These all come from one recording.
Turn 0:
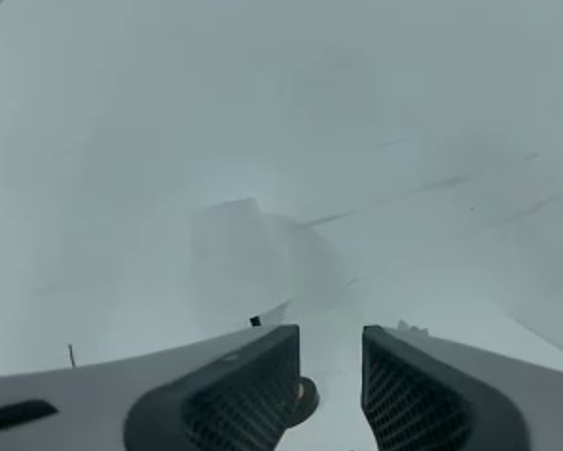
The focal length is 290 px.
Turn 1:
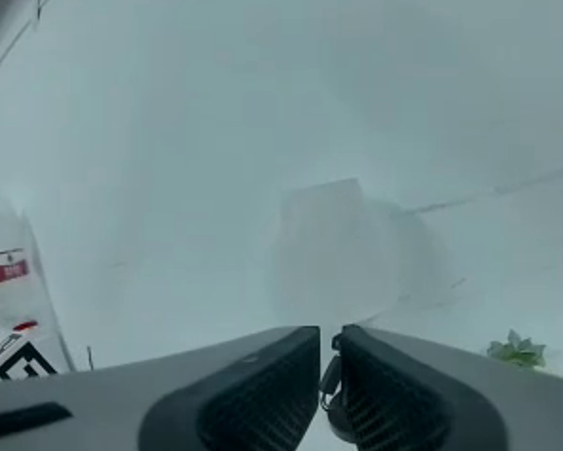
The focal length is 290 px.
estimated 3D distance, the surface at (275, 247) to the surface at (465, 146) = 37 centimeters
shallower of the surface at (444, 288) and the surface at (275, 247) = the surface at (444, 288)
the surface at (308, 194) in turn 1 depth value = 40 centimeters
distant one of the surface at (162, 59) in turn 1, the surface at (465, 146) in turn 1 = the surface at (162, 59) in turn 1
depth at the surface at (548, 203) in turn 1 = 33 centimeters
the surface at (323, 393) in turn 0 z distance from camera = 55 centimeters
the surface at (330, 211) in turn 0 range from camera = 54 centimeters
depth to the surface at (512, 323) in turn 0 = 46 centimeters
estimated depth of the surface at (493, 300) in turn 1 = 39 centimeters
